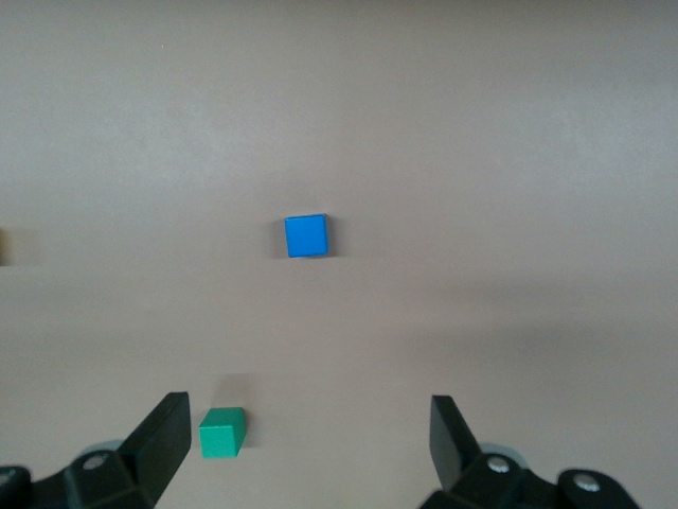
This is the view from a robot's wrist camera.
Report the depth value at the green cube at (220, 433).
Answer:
About 56.3 centimetres from the camera.
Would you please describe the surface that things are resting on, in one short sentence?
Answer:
They are resting on a plain, smooth, beige-grey surface.
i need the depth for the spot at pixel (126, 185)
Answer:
Depth: 55.7 centimetres.
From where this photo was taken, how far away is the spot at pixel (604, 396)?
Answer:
It's roughly 59.7 centimetres from the lens.
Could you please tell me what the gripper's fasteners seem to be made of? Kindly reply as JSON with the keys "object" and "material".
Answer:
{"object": "gripper fasteners", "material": "metal"}
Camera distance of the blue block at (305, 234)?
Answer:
51.7 centimetres, roughly.
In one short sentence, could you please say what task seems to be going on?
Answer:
The open gripper seems to be getting ready to pick up or move small cubes.
